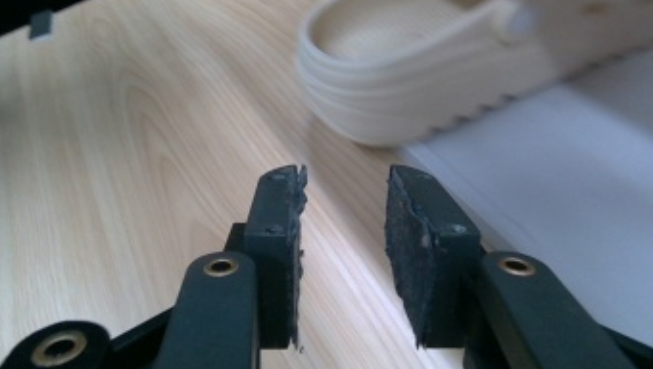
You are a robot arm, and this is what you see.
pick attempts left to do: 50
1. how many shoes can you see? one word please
one
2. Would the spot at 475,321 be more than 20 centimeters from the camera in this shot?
No.
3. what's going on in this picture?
an open black gripper is reaching over a light wood surface towards a cream clog that's next to a white sheet.
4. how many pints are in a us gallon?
there are 8 pints in a us gallon.
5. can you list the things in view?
a cream clog, a white sheet, a wood-grain surface and the black gripper jaws.
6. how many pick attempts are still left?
50 pick attempts
